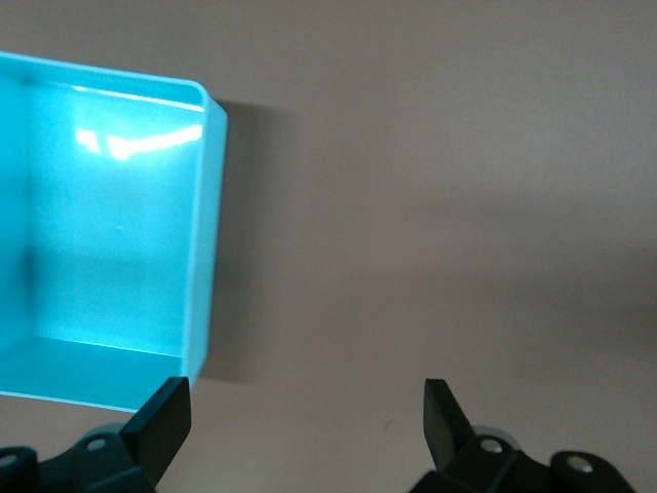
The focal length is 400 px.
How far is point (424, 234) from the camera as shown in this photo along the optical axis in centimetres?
45.6

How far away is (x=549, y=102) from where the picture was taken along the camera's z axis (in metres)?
0.423

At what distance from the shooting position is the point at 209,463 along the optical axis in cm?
52.7

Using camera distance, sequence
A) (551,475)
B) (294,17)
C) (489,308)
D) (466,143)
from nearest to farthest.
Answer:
(551,475), (294,17), (466,143), (489,308)

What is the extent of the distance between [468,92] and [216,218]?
30.5 cm

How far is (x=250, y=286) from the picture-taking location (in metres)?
0.470

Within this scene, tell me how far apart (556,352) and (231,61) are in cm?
50.9

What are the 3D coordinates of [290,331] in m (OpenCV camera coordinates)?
(-0.051, 0.097, 0.483)

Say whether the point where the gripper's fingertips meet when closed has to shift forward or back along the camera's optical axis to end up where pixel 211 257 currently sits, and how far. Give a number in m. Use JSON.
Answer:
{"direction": "forward", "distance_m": 0.280}

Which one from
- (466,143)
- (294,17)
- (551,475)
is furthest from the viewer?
(466,143)

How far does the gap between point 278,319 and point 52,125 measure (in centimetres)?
33.0

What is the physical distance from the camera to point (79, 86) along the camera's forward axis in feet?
1.380

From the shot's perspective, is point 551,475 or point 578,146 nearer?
point 551,475

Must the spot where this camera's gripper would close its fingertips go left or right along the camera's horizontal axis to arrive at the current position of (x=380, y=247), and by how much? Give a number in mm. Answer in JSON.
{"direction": "right", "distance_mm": 66}

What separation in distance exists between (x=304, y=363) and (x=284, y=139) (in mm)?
268

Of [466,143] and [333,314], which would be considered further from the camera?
[333,314]

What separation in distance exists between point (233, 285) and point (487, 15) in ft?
1.309

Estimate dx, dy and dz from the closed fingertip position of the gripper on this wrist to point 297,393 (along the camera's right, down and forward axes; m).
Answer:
(-0.033, 0.119, 0.339)

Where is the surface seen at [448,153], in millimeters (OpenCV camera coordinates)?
(128, -107, 436)

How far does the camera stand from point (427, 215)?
1.481 feet

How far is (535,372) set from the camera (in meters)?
0.495

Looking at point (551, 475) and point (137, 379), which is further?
point (137, 379)

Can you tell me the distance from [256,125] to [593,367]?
1.643 feet

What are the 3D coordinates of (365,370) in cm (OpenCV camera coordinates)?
(4.3, 14.9, 49.6)

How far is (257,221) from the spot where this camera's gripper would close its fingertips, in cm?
31.3

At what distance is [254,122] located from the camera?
42.8cm

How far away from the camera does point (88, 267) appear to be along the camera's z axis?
466 mm
